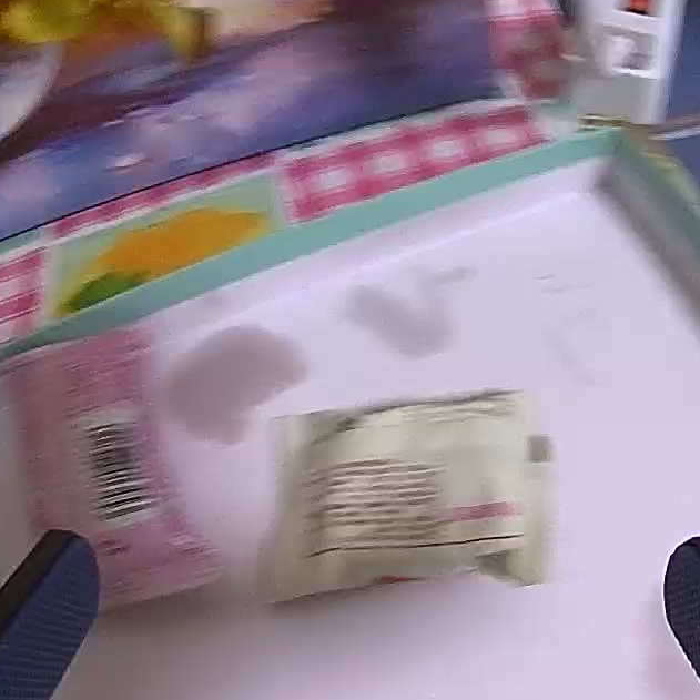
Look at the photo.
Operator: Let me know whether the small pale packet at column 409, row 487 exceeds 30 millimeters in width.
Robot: yes
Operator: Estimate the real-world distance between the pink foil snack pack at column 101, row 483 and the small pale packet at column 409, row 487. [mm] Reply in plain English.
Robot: The distance separating the pink foil snack pack at column 101, row 483 and the small pale packet at column 409, row 487 is roughly 93 millimeters.
